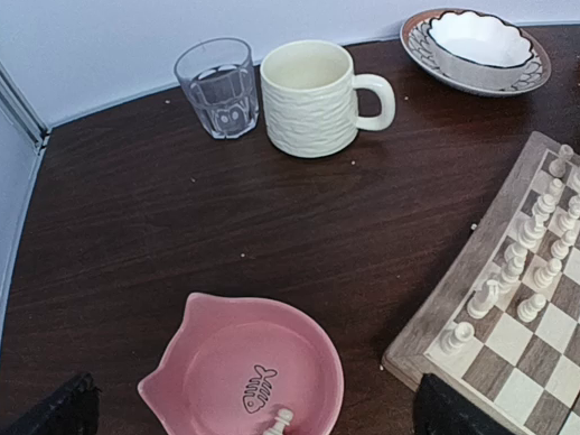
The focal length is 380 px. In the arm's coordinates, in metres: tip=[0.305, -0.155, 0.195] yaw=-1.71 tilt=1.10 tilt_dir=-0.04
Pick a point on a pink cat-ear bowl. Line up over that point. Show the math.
Pink cat-ear bowl: pixel (244, 359)
Spot straight below the gripper: (301, 433)
Gap right in the picture ≈ -0.042 m
Gap up in the picture ≈ 0.059 m
Picture right, in the arm's axes = (cos(yaw), sin(yaw)) = (cos(-1.71), sin(-1.71)) = (-0.139, -0.990)
Picture up, in the arm's axes = (-sin(yaw), cos(yaw)) = (0.990, -0.139)
Move = gap right * picture right + gap up * picture up = -0.042 * (-0.139, -0.990) + 0.059 * (0.990, -0.139) = (0.064, 0.033) m
New position = tip + move = (0.305, -0.155) + (0.064, 0.033) = (0.369, -0.122) m
Distance to move = sqrt(0.064^2 + 0.033^2) = 0.072 m
Already lined up (within 0.02 m)? 0.072 >= 0.02, so no
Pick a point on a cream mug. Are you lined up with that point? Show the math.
Cream mug: pixel (328, 123)
Spot straight below the gripper: (301, 433)
Gap right in the picture ≈ 0.043 m
Gap up in the picture ≈ 0.258 m
Picture right, in the arm's axes = (cos(yaw), sin(yaw)) = (cos(-1.71), sin(-1.71)) = (-0.139, -0.990)
Picture up, in the arm's axes = (-sin(yaw), cos(yaw)) = (0.990, -0.139)
Move = gap right * picture right + gap up * picture up = 0.043 * (-0.139, -0.990) + 0.258 * (0.990, -0.139) = (0.249, -0.078) m
New position = tip + move = (0.305, -0.155) + (0.249, -0.078) = (0.554, -0.233) m
Distance to move = sqrt(0.249^2 + (-0.078)^2) = 0.261 m
Lined up (within 0.02 m)? 0.261 >= 0.02, so no
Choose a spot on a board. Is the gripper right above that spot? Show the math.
Board: pixel (530, 373)
Spot straight below the gripper: (301, 433)
Gap right in the picture ≈ 0.166 m
Gap up in the picture ≈ 0.015 m
Picture right, in the arm's axes = (cos(yaw), sin(yaw)) = (cos(-1.71), sin(-1.71)) = (-0.139, -0.990)
Picture up, in the arm's axes = (-sin(yaw), cos(yaw)) = (0.990, -0.139)
Move = gap right * picture right + gap up * picture up = 0.166 * (-0.139, -0.990) + 0.015 * (0.990, -0.139) = (-0.008, -0.166) m
New position = tip + move = (0.305, -0.155) + (-0.008, -0.166) = (0.297, -0.321) m
Distance to move = sqrt((-0.008)^2 + (-0.166)^2) = 0.166 m
Lined up (within 0.02 m)? 0.166 >= 0.02, so no
